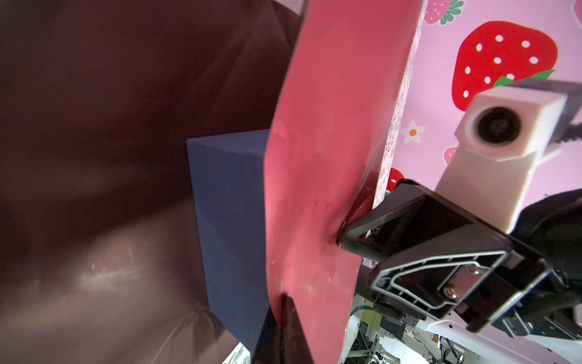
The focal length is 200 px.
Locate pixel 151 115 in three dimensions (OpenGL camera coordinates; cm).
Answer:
(-6.4, 3.5, -10.0)

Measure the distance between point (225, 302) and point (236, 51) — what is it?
152mm

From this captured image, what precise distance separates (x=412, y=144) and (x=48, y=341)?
745 mm

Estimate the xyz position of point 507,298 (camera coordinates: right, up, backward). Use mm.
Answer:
(141, -62, -127)

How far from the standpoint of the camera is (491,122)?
117 millimetres

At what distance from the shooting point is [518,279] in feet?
0.41

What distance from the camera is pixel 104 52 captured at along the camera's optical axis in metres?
0.08

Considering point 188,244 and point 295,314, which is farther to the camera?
point 188,244

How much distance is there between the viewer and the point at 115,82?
0.09 meters

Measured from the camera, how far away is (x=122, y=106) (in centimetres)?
9.0

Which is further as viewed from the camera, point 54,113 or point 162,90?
point 162,90

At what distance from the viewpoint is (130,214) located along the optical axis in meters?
0.10

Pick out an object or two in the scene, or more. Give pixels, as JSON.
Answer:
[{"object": "gift box", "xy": [229, 214]}]

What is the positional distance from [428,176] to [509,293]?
1.877ft

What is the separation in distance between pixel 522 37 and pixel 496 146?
592mm

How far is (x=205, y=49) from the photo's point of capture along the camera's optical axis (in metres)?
0.11

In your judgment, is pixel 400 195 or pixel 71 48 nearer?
pixel 71 48

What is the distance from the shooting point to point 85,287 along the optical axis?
0.10 m
